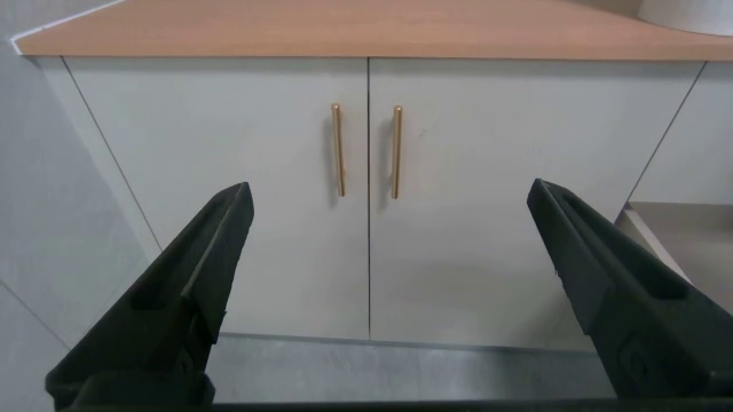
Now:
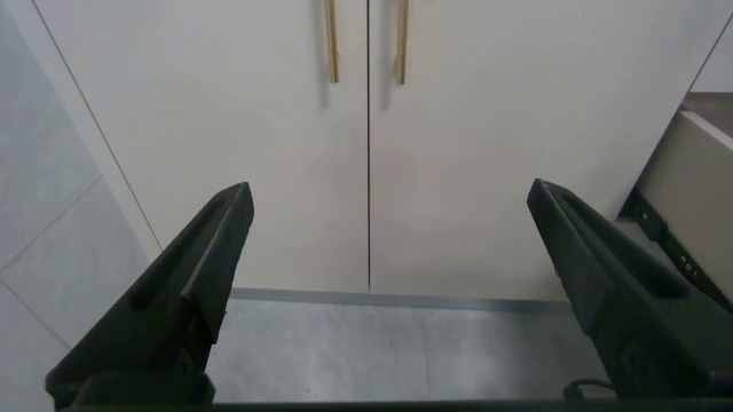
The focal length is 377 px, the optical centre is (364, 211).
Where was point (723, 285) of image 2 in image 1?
hidden
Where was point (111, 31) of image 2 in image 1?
[161, 154]
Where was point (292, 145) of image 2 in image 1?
[305, 233]
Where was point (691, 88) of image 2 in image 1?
[631, 198]
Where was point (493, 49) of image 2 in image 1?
[469, 170]
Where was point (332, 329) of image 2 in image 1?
[337, 367]
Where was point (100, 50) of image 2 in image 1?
[150, 167]
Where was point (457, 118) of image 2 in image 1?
[442, 215]
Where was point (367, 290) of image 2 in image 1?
[367, 336]
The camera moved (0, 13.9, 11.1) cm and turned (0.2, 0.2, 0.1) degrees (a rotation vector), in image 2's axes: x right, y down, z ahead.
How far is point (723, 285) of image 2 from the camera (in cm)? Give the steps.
Match in image 1: hidden, so can't triangulate
Estimated depth ≈ 44.5 cm
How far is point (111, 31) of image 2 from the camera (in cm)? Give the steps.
Match in image 1: (161, 154)
Lens distortion: small
With the camera's turn undone = (161, 154) rotated by (-0.2, -0.2, -0.1) degrees = (159, 156)
Shift in y = 156 - 31 = 125 px
Pixels from centre = 156 - 211 = -55 px
Depth = (focal length × move down - pixels from centre × move ahead) / shift = (377 × 13.9 - (-55) × 11.1) / 125 = (5240.3 - (-610.5)) / 125 = 5850.8 / 125 = 46.8 cm
